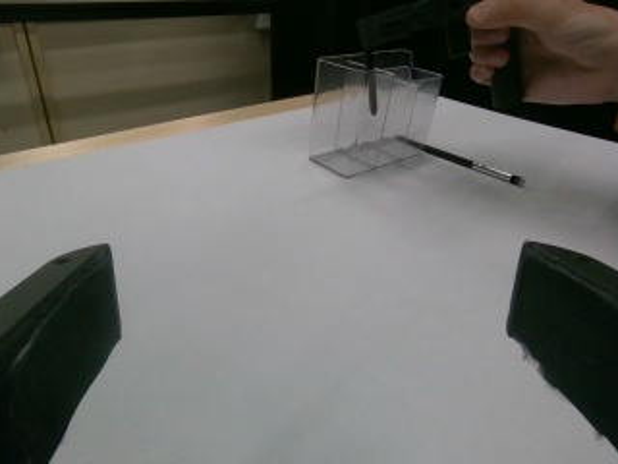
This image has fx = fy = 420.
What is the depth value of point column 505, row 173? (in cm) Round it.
44 centimetres
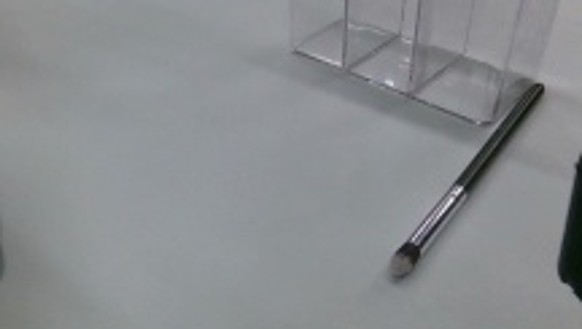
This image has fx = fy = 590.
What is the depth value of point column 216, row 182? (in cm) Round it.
26 centimetres
